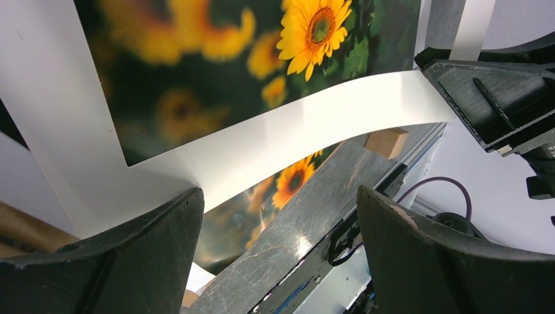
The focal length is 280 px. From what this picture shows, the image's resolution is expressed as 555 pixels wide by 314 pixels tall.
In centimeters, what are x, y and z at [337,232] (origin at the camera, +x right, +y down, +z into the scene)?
(7.3, 9.8, 37.3)

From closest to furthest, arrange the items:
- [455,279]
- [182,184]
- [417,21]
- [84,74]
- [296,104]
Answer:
1. [455,279]
2. [84,74]
3. [182,184]
4. [296,104]
5. [417,21]

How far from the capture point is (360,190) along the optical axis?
142 mm

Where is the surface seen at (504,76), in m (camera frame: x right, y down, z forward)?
(0.162, -0.060, 0.204)

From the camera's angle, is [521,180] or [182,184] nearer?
[182,184]

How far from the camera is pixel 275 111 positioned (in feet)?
0.548

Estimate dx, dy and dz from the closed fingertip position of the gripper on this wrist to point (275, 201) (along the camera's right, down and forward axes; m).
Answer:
(-0.003, 0.014, 0.065)

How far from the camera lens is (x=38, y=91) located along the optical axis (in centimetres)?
8.3

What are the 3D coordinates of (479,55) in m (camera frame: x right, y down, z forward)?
(0.160, -0.083, 0.228)

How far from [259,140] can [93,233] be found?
9.3 cm

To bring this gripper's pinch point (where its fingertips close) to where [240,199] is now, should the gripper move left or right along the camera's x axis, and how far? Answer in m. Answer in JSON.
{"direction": "left", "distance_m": 0.025}

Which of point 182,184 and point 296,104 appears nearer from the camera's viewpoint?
point 182,184

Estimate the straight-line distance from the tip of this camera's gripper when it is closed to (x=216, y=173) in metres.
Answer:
0.036

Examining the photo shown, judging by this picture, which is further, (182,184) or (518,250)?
(182,184)

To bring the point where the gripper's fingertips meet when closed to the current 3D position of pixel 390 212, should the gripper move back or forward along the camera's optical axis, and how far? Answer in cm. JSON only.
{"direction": "back", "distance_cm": 4.5}

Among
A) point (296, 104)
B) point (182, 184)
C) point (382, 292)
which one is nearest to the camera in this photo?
point (382, 292)

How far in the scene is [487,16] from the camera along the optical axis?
0.210 meters

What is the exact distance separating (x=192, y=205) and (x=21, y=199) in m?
0.059

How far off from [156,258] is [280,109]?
0.106m

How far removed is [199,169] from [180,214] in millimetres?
33

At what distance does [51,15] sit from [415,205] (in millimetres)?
841

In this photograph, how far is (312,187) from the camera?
10.15 inches

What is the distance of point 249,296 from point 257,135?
0.182 meters

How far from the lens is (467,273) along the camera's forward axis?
0.060 metres

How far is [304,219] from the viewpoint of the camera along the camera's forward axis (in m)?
0.279

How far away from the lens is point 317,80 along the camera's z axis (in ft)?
0.600

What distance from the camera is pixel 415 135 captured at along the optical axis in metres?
0.445
